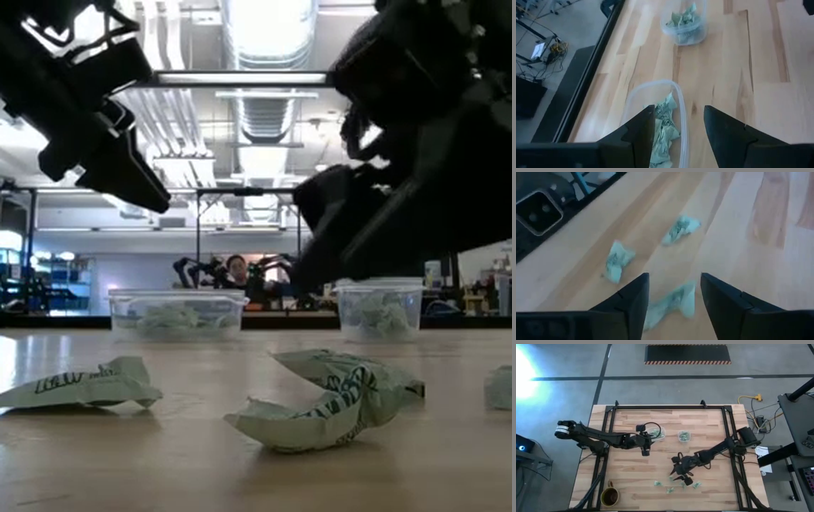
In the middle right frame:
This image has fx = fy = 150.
Camera frame vertical offset sign from the gripper's centerline for the loose packets seen at x=674, y=300: down
